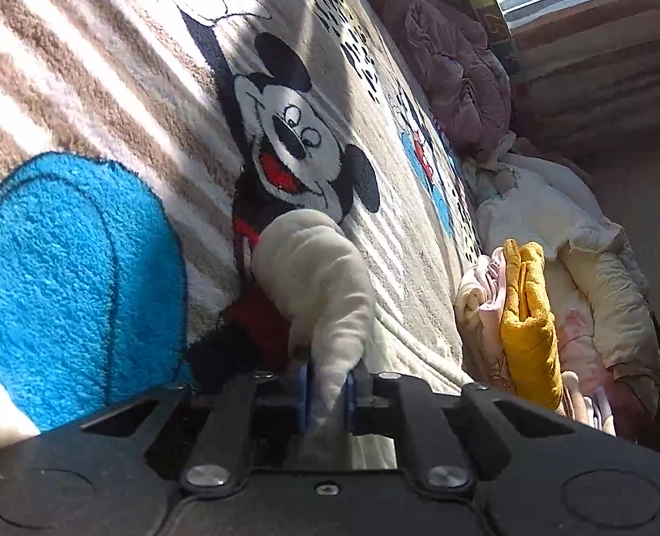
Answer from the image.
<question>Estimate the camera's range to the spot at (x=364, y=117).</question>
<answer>38.0 centimeters</answer>
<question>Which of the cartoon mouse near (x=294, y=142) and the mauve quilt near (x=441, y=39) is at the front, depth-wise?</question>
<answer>the cartoon mouse</answer>
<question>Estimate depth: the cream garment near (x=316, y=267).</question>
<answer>14.1 centimeters</answer>
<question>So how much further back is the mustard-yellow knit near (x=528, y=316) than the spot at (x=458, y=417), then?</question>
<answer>35.2 centimeters</answer>
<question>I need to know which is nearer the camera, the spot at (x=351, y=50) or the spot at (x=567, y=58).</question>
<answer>the spot at (x=351, y=50)</answer>
